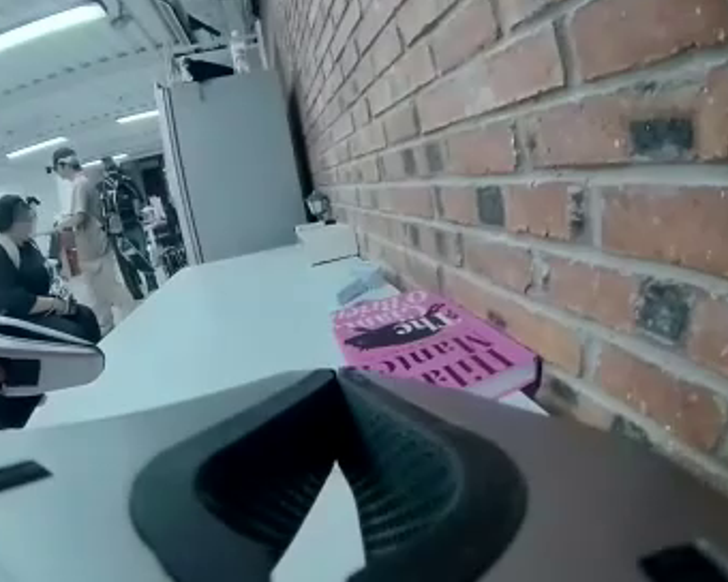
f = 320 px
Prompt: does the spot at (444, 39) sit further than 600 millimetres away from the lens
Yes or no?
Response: no

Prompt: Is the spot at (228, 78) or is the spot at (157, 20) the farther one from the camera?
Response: the spot at (157, 20)

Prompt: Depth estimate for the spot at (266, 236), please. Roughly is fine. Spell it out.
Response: one thousand three hundred twenty-six millimetres

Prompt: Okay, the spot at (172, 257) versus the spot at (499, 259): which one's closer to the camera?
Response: the spot at (499, 259)

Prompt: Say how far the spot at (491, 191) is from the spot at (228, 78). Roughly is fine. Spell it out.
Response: one thousand three hundred millimetres

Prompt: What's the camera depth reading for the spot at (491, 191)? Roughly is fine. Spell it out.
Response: three hundred one millimetres

